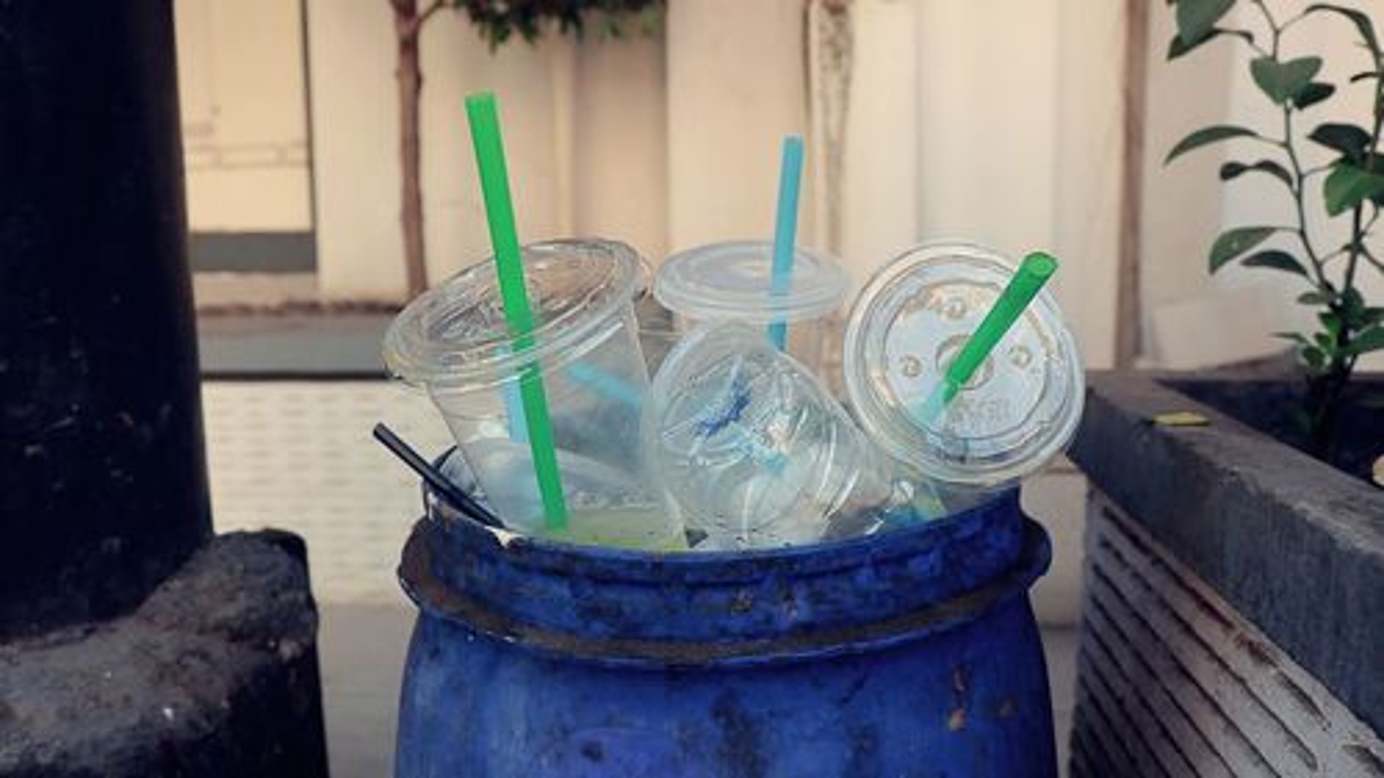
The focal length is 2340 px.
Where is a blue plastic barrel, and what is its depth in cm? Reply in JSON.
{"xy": [729, 654], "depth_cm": 87.3}
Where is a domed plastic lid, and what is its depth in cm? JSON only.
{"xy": [480, 322], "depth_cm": 96.6}
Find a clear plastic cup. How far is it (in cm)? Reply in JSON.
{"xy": [571, 383], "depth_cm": 94.7}
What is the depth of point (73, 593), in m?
1.076
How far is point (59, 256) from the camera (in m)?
1.045
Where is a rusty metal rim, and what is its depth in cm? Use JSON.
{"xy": [726, 649], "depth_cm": 87.4}
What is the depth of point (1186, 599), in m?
1.062
